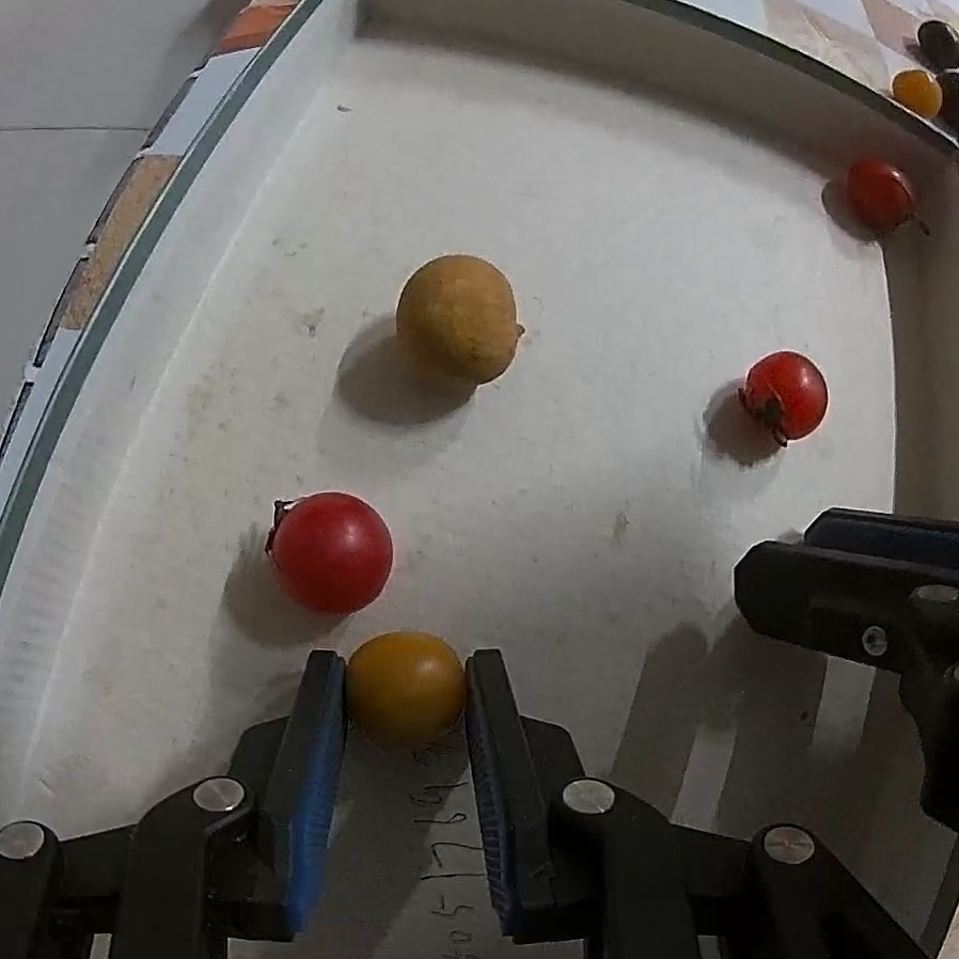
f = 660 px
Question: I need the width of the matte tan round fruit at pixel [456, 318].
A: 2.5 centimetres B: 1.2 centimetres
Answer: A

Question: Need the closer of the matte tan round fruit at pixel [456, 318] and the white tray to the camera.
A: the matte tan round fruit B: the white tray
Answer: A

